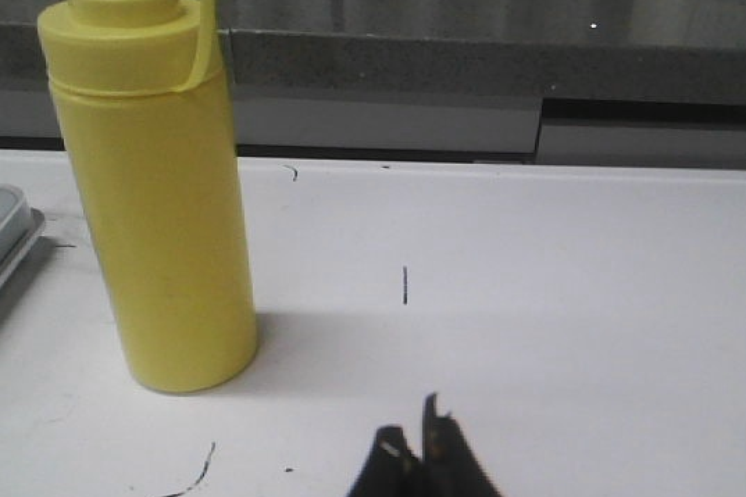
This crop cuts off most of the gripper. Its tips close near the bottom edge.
In this image, the seasoning bottle located at column 154, row 208 sits on the gripper's left.
Along where the gripper points, the separation between its tips and the seasoning bottle located at column 154, row 208 is 16 centimeters.
